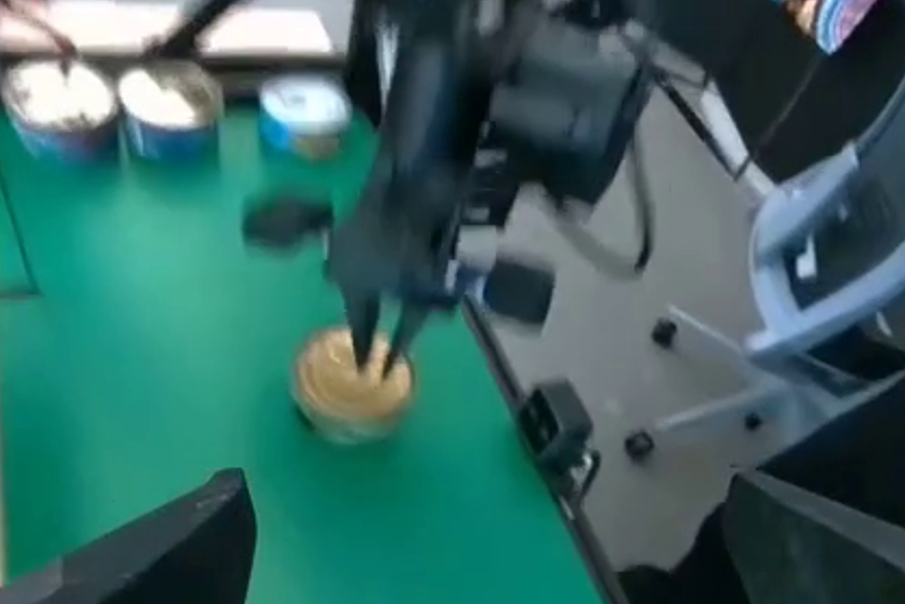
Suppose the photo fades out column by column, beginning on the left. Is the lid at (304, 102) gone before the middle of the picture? yes
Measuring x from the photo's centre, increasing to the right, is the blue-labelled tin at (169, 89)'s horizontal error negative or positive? negative
